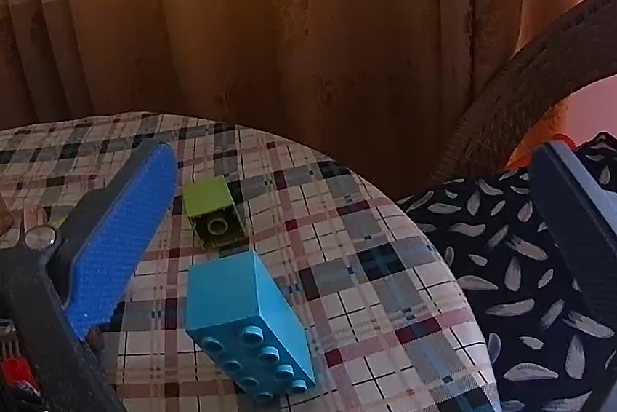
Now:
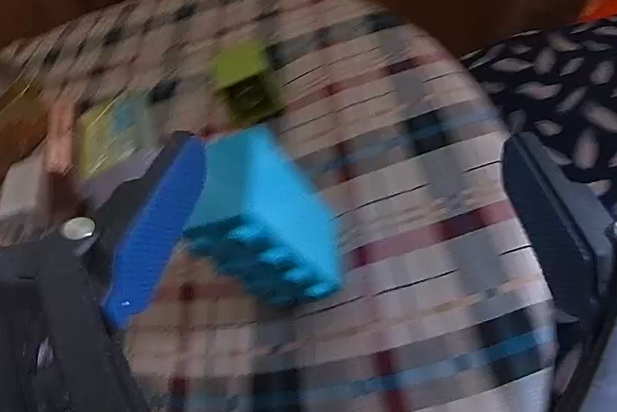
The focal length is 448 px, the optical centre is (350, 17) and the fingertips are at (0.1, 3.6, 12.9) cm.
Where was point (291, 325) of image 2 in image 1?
out of view
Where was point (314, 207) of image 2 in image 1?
[291, 317]
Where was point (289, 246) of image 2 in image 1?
[279, 346]
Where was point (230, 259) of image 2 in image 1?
[227, 356]
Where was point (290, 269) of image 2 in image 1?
[280, 365]
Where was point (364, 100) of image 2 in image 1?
[322, 235]
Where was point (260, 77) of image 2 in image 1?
[229, 210]
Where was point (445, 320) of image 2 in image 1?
[412, 402]
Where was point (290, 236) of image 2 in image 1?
[280, 338]
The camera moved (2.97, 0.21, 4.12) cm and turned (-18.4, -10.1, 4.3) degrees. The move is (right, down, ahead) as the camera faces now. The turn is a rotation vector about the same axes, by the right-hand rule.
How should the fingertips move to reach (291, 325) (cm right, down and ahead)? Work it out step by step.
Same point in image 1: out of view, so can't triangulate
Depth ≈ 13.9 cm
Right of the camera ≈ -2.2 cm
Down from the camera ≈ 11.7 cm
From the fingertips = (right, down, depth) - fingertips = (-2.2, 11.7, 13.9) - (0.1, 3.6, 12.9) = (-2.3, 8.1, 1.0) cm
If I closed now, would that point be between the fingertips? no
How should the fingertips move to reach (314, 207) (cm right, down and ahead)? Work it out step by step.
Same point in image 1: (291, 317)
Lens distortion: large, but it has little effect on this depth
Corrected for the turn = (291, 317) rotated by (18.4, 10.1, -4.3) degrees = (388, 140)
Shift in x = 388 - 314 = 74 px
Pixels from centre = 388 - 350 = 38 px
Depth = (focal length · move right - pixels from centre · move ahead) / shift = (448 · 2.97 - 38 · 4.12) / 74 = (1330.56 - 156.56) / 74 = 1174 / 74 = 15.9 cm
Right of the camera ≈ -1.4 cm
Down from the camera ≈ 7.2 cm
From the fingertips = (right, down, depth) - fingertips = (-1.4, 7.2, 15.9) - (0.1, 3.6, 12.9) = (-1.5, 3.6, 3.0) cm
If I closed now, would that point be between the fingertips? no
